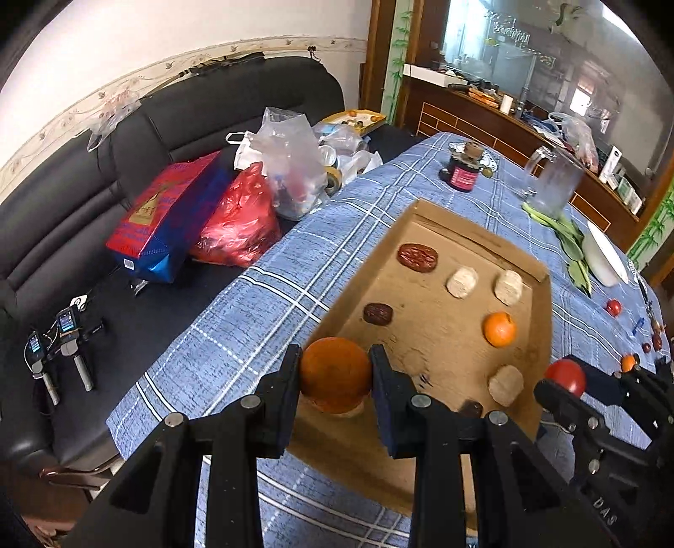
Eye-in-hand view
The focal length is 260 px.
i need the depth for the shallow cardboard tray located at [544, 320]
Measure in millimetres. 219 mm
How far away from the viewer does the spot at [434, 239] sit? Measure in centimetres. 31 cm
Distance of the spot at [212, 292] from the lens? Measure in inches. 24 in
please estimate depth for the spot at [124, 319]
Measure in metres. 0.55 m
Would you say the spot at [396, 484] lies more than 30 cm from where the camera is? No
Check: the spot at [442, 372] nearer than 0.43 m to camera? Yes
